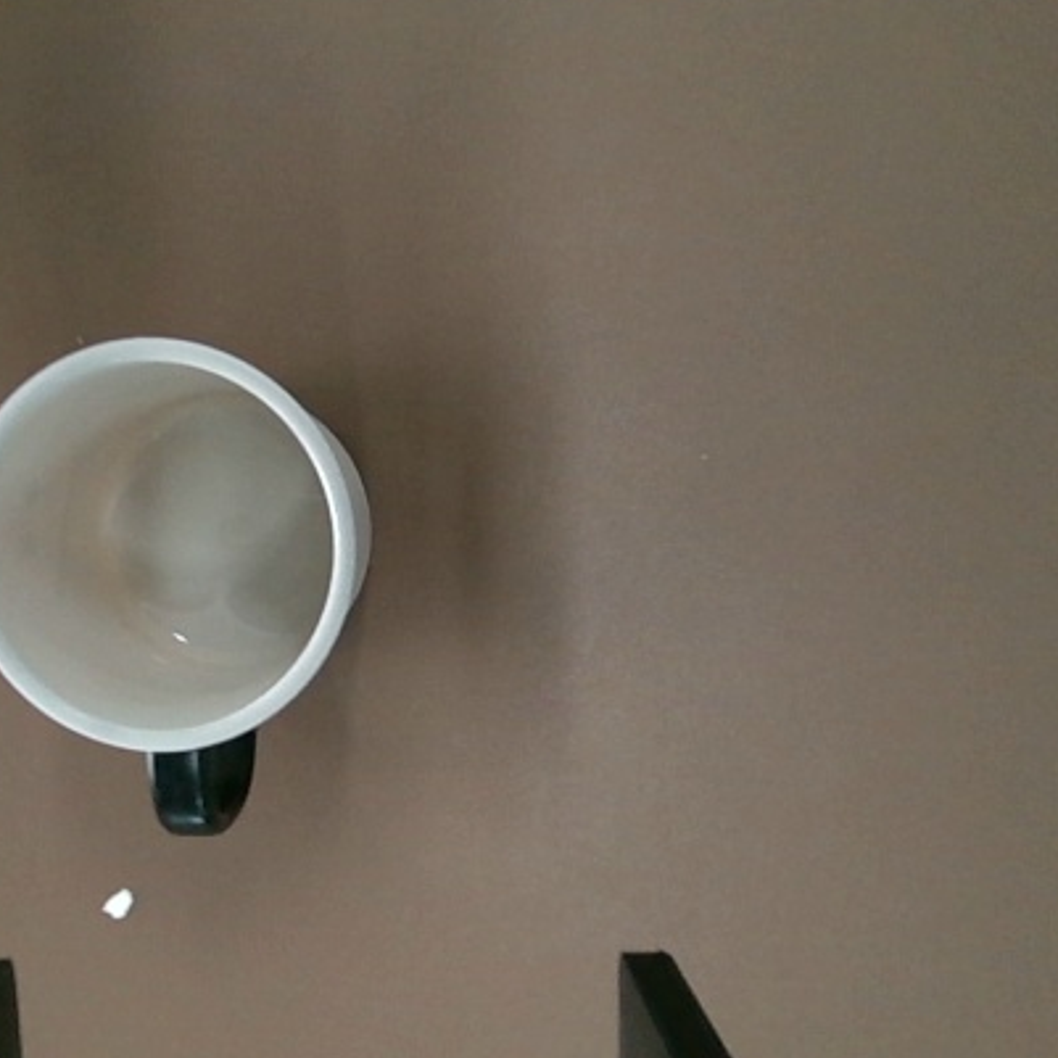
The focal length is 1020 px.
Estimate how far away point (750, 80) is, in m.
0.291
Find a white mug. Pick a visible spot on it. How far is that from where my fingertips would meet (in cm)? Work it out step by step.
Where the fingertips would meet: pixel (321, 969), depth ≈ 16.4 cm
White mug: pixel (162, 526), depth ≈ 31.9 cm
Forward = object depth - fingertip depth = 31.9 - 16.4 = 15.5 cm
Right of the fingertips ≈ -6.0 cm
Down from the fingertips ≈ -8.2 cm
Straight-line distance = √(forward² + right² + down²) = √(15.5² + (-6.0)² + (-8.2)²) = 18.5 cm
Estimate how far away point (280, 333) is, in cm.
31.0
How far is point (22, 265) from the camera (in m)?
0.314
